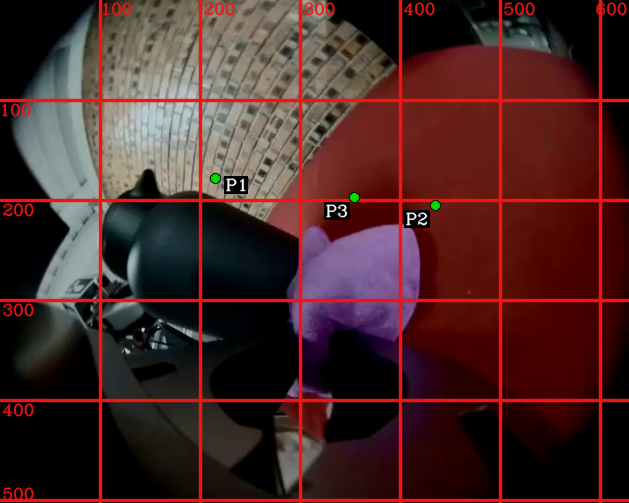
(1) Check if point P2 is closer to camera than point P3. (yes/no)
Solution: Yes.
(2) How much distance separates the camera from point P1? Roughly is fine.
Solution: 75 cm.
